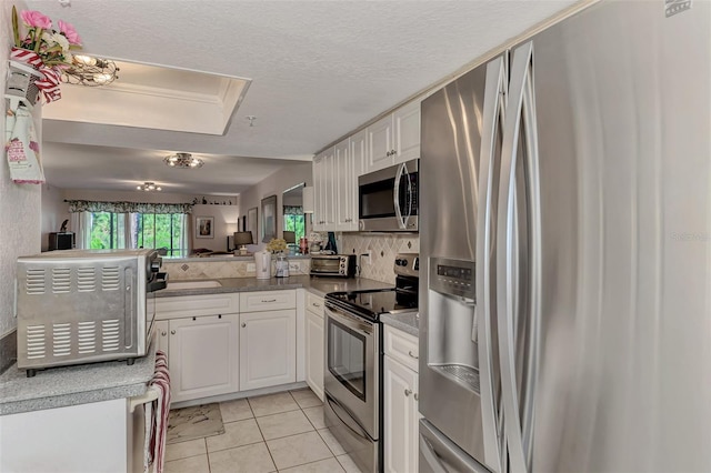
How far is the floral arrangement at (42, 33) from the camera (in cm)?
132.5
